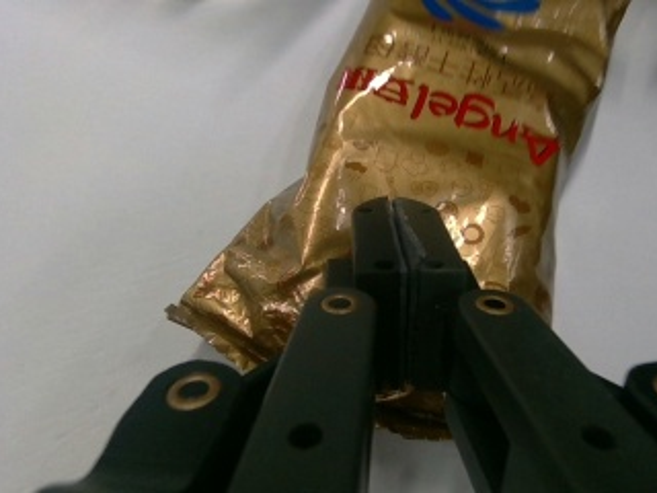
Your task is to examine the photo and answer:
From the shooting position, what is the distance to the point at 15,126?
171 millimetres

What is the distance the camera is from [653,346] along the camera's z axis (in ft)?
0.398

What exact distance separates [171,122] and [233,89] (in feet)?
0.090

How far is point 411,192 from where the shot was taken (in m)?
0.102

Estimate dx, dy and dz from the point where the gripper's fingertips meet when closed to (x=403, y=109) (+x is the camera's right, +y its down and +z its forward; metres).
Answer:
(0.002, -0.039, 0.009)

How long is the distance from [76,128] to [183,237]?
6.7 cm

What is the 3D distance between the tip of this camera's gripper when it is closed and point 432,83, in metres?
0.051

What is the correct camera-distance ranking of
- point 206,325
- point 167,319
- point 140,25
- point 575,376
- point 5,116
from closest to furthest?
1. point 575,376
2. point 206,325
3. point 167,319
4. point 5,116
5. point 140,25

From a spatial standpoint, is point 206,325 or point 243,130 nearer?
point 206,325

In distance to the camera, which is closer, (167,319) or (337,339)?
(337,339)

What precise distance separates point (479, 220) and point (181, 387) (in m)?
0.069

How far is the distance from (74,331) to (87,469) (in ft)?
0.123

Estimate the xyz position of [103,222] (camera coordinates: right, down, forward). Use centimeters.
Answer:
(-7.2, -0.8, 14.9)

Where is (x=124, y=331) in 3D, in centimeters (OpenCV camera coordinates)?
(-5.7, 2.4, 13.0)

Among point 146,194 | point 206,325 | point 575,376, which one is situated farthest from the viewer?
point 146,194

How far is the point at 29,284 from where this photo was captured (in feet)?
0.453

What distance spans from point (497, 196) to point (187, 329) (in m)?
0.091

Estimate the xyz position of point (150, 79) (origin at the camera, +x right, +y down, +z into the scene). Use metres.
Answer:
(-0.071, -0.067, 0.183)

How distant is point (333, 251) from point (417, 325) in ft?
0.094

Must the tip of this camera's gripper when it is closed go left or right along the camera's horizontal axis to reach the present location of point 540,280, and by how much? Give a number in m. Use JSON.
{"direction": "right", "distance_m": 0.029}

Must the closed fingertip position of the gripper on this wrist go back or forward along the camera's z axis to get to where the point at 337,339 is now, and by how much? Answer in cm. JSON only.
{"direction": "back", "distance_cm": 4.7}

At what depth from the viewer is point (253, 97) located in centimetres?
17.7

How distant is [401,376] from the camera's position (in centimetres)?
7.8

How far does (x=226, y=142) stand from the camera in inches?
6.49

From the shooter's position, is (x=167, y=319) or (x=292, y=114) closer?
(x=167, y=319)

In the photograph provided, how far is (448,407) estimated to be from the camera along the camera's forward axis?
76 mm

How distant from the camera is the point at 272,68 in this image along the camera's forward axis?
0.185 m
